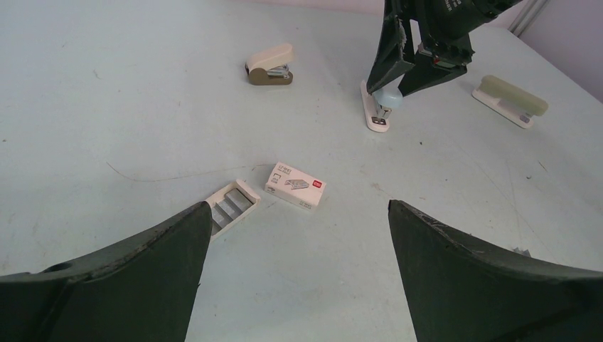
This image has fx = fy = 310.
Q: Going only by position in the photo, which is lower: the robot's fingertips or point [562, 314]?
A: Point [562, 314] is lower in the photo.
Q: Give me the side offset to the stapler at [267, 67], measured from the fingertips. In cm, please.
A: Probably 4.5 cm left.
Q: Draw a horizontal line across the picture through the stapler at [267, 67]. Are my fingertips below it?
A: Yes.
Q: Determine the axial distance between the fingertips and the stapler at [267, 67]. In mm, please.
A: Approximately 280 mm.
